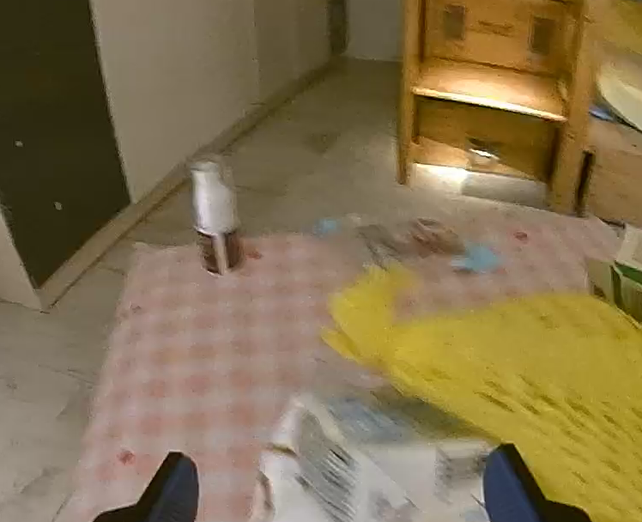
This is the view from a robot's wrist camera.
[request] The small bottle at (214, 221) — depth? Tell me briefly.
[reply] Roughly 400 mm.
[request] The surface at (154, 36) — depth? Tell me briefly.
[reply] Roughly 1251 mm.
[request] The surface at (378, 39) — depth? Tell me briefly.
[reply] Roughly 2618 mm.
